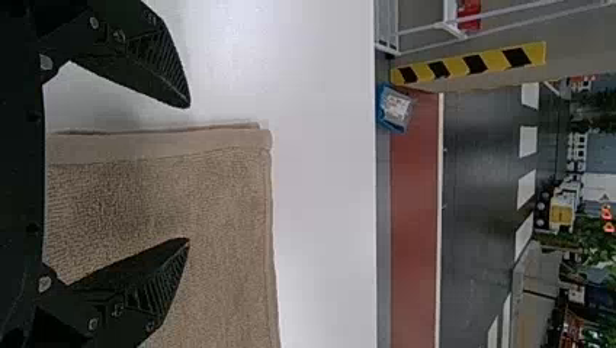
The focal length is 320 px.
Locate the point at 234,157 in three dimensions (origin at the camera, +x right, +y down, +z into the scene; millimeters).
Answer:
(-53, -11, 229)

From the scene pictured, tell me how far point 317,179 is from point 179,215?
0.142 m

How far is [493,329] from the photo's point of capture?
4.588 m

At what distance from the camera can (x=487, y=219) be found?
13.403 ft

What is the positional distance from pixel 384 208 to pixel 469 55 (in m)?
1.062

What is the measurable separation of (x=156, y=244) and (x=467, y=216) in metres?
3.776

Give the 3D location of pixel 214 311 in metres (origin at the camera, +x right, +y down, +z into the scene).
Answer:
(-0.067, 0.099, 0.225)

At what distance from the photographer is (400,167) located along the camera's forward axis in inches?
90.81

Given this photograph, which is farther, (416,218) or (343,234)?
(416,218)

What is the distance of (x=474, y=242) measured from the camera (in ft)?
12.123

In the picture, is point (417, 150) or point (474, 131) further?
point (474, 131)

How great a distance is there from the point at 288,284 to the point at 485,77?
2072 mm

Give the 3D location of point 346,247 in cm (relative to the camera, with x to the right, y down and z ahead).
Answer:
(4.3, 8.3, 35.2)

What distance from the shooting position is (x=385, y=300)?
224.9 centimetres

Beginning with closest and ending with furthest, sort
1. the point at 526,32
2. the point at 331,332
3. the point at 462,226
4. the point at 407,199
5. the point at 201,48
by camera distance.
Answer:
the point at 201,48 < the point at 331,332 < the point at 526,32 < the point at 407,199 < the point at 462,226

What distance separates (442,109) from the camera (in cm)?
277.3

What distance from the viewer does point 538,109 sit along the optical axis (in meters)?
6.829

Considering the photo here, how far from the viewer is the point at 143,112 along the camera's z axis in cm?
18.6

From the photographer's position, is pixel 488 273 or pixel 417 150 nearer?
pixel 417 150

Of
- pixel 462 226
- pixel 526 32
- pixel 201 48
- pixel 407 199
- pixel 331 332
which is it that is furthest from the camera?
pixel 462 226

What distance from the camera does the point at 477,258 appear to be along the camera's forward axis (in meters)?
3.830

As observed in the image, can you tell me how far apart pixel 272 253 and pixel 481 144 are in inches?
160.91

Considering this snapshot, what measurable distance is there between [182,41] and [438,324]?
3.431 meters
